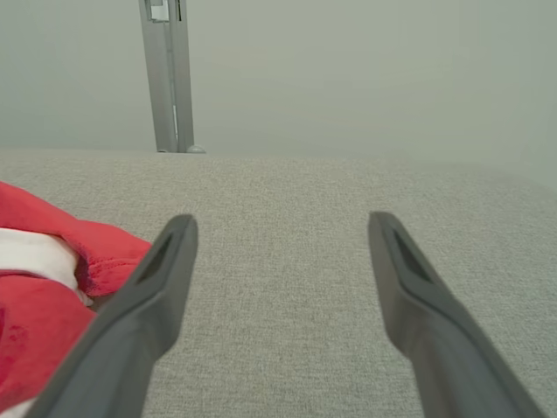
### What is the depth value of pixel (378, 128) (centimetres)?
Close to 74.3 centimetres.

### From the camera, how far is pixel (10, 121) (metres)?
Roughly 0.704 metres from the viewpoint.

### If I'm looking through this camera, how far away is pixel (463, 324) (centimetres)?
Depth: 7.7 centimetres.

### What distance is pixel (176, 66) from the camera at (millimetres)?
674 millimetres.

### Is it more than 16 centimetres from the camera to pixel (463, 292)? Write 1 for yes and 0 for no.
1

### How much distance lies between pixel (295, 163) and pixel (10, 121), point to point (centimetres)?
I get 54.5 centimetres.

